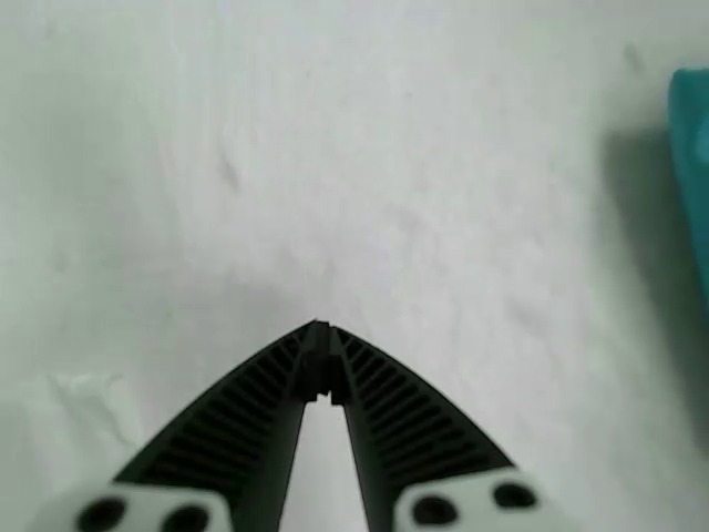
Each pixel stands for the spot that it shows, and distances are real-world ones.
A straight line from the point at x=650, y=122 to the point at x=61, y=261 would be 0.196 meters long.
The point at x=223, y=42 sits 0.173 meters from the camera.
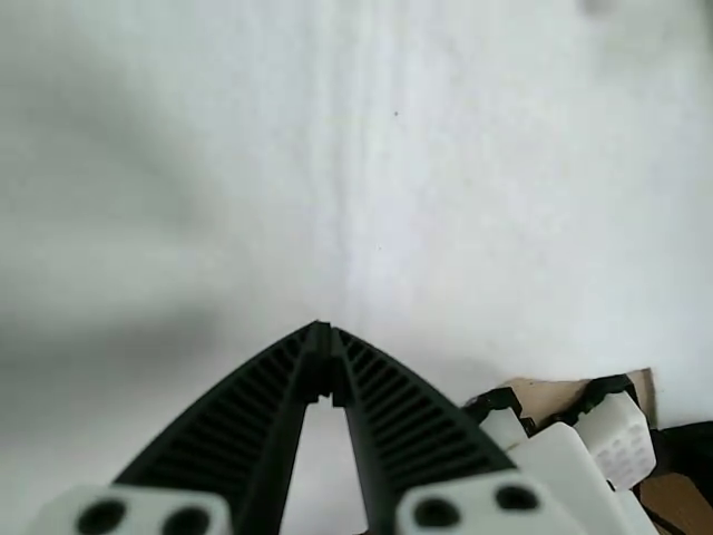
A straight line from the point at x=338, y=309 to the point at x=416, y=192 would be 0.048 meters long.
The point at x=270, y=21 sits 0.114 meters from the camera.
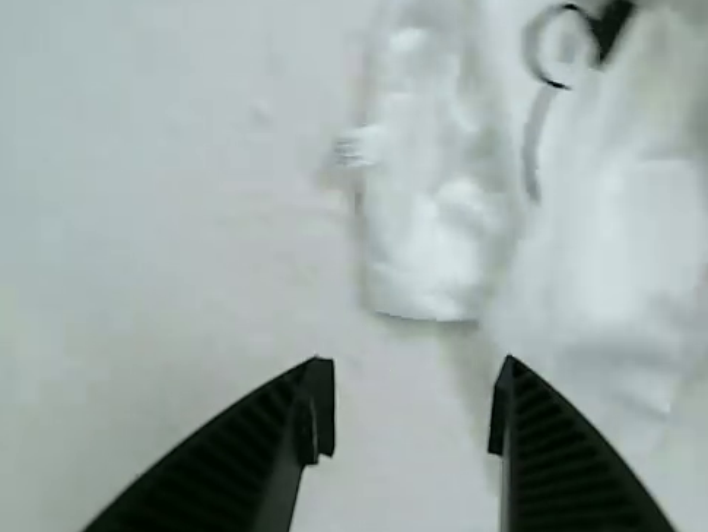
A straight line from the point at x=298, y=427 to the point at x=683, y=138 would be 0.183 meters long.
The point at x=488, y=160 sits 0.251 meters from the camera.
